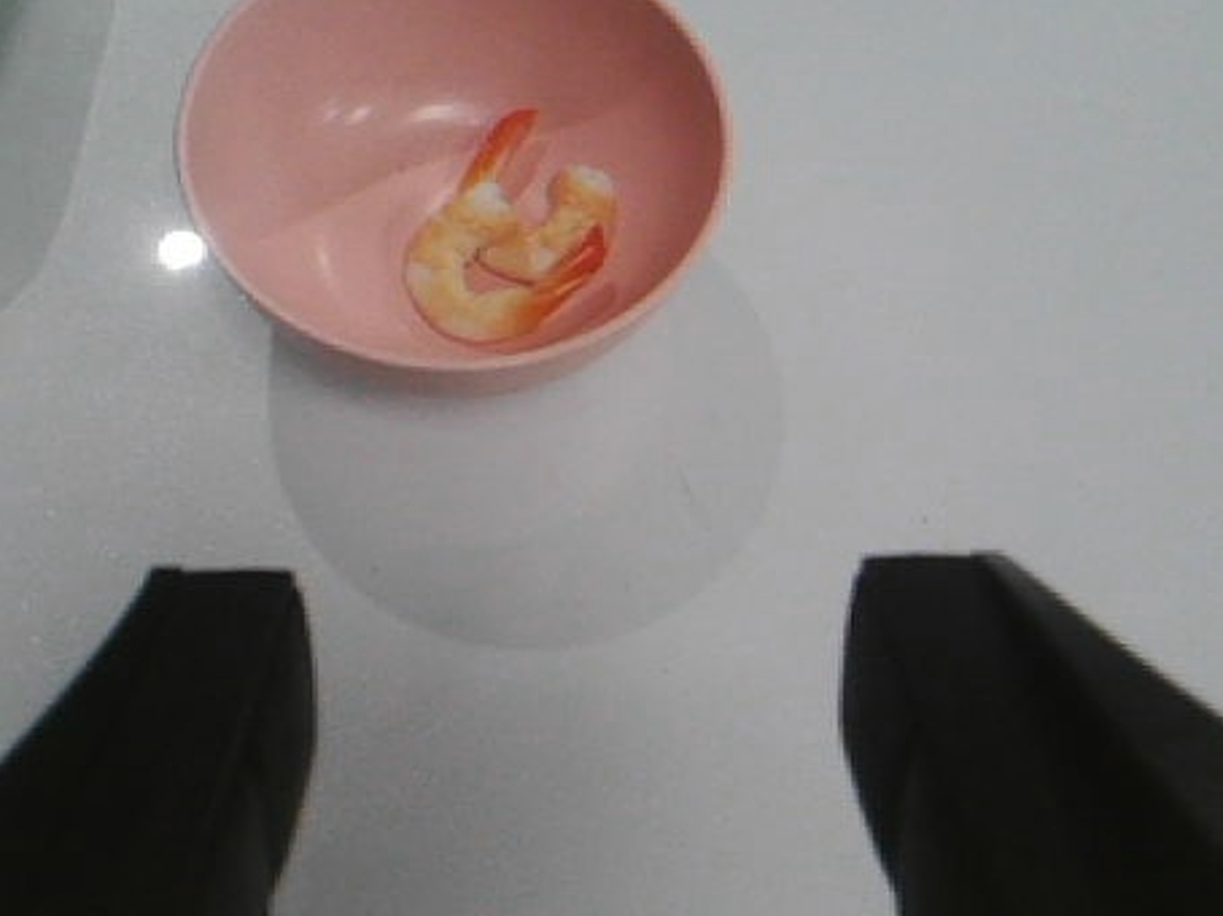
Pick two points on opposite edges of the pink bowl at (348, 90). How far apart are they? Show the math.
Physical size ~ 13.2 cm
Edges: (189, 80), (715, 218)
Size in the image = sqrt((715 - 189)**2 + (218 - 80)**2) = 544 px
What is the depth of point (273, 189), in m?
0.347
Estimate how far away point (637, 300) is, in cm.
31.8
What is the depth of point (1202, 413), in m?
0.360
